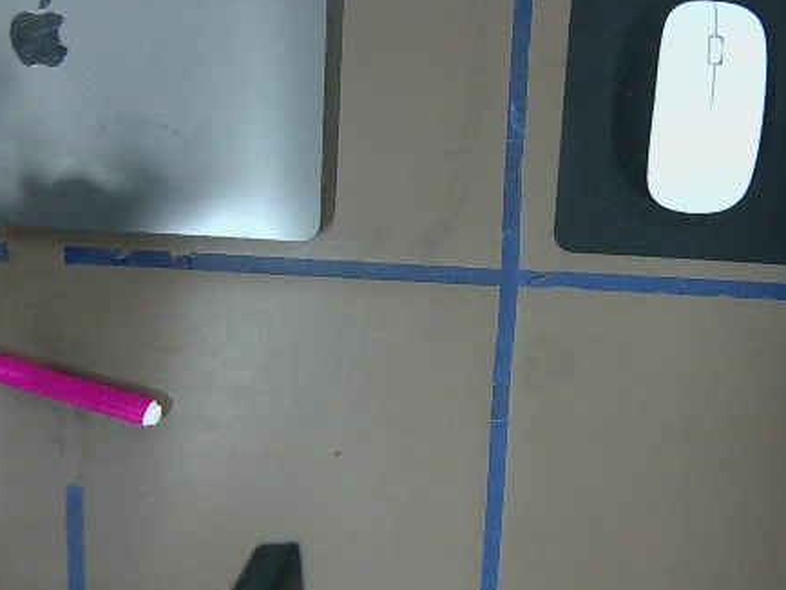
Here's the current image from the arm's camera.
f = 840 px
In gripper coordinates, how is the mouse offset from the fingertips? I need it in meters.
right by 0.104, then up by 0.135, then forward by 0.297
